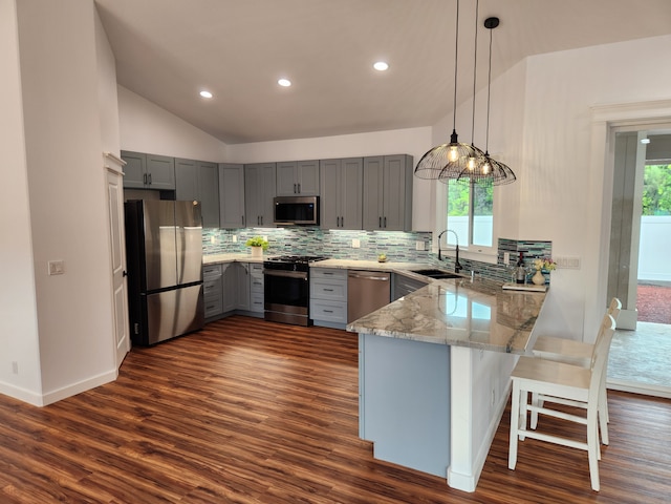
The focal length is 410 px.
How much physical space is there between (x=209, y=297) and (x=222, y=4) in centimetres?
372

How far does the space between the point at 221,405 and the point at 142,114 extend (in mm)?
3979

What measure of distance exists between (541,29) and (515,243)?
1765mm

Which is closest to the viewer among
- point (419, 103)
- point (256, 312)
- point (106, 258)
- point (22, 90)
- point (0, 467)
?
point (0, 467)

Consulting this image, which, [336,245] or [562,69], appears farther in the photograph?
[336,245]

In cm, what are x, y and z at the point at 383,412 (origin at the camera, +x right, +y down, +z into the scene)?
(29, 97, 251)

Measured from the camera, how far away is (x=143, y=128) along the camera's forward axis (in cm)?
540

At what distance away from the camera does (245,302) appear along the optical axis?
623 cm

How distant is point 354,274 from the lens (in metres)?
5.46

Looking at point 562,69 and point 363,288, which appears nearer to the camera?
point 562,69

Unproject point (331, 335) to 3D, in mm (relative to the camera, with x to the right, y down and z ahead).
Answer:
(-48, 1083, 5379)

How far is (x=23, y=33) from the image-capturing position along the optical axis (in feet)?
10.1

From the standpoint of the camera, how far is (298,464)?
2535 mm

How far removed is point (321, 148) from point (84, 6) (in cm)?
337

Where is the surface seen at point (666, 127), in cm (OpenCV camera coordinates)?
(268, -100, 335)

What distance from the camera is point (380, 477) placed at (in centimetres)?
241

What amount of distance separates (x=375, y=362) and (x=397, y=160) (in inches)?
140

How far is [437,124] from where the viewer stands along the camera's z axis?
5301 mm

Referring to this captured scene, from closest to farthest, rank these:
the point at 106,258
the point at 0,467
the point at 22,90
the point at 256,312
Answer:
1. the point at 0,467
2. the point at 22,90
3. the point at 106,258
4. the point at 256,312

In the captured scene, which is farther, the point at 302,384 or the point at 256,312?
the point at 256,312

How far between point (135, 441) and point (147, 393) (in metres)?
0.83

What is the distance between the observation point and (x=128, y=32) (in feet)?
12.8

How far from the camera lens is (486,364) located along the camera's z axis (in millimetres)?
2609
